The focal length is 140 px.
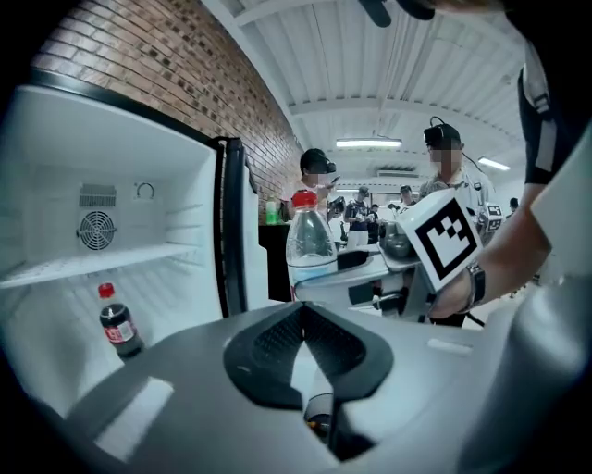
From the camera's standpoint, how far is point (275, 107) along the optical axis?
1.227m

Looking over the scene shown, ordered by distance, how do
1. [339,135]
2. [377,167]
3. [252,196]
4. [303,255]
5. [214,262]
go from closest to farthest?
1. [303,255]
2. [214,262]
3. [252,196]
4. [339,135]
5. [377,167]

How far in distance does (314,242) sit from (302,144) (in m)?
2.890

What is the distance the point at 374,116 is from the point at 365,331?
9.768ft

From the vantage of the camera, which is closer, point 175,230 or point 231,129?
point 175,230

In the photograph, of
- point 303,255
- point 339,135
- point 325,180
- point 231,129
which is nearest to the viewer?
point 303,255

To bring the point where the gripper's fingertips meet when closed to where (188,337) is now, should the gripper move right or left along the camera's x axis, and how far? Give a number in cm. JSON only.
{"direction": "left", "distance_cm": 6.4}

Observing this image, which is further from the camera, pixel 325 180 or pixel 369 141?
pixel 369 141

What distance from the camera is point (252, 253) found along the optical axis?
0.558 meters

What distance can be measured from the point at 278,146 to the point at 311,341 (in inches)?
67.53

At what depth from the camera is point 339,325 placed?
0.069m

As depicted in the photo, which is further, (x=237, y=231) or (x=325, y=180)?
(x=325, y=180)

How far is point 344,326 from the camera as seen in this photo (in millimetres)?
68

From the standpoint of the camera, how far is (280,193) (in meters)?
1.535

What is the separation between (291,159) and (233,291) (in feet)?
6.480

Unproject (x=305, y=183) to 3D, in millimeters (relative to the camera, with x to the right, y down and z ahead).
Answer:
(50, -416, 1118)

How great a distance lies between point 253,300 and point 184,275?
179 mm

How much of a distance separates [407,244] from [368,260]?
0.146ft

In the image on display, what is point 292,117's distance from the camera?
5.911 feet

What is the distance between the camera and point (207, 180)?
23.4 cm

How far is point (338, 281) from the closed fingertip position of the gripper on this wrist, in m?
0.031

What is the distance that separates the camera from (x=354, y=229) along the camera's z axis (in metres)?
2.618

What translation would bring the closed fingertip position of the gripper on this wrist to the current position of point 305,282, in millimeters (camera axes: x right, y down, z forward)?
(-2, -3, 28)

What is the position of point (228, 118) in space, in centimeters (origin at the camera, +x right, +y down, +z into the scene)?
(-43.9, -71.6, 67.0)

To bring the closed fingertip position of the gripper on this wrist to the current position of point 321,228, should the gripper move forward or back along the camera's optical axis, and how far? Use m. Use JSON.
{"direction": "forward", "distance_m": 0.047}

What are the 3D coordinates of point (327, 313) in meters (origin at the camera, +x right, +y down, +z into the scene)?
(0.019, 0.053, 0.085)

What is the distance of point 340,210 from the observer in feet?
3.477
